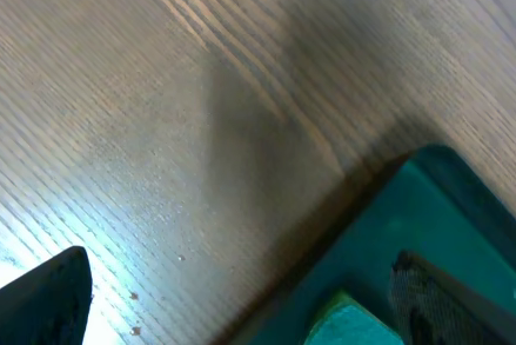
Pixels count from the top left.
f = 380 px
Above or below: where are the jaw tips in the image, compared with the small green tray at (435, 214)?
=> below
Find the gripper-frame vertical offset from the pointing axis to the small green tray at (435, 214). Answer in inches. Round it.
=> 4 in down
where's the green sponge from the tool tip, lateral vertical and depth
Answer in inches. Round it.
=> 3 in right, then 5 in down, then 3 in forward
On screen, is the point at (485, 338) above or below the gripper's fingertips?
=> below
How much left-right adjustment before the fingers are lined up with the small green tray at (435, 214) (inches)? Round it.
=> 6 in right
